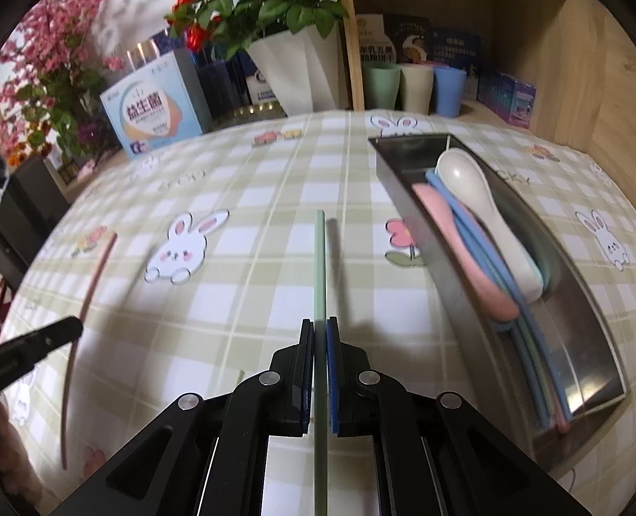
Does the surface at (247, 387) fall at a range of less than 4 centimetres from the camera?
No.
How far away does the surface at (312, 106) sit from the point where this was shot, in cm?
40.6 centimetres.
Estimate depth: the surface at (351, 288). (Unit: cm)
16.9 centimetres.
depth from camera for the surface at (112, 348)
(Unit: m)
0.157 metres.
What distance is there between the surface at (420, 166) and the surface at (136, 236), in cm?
33.1 centimetres.
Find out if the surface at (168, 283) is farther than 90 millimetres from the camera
Yes.
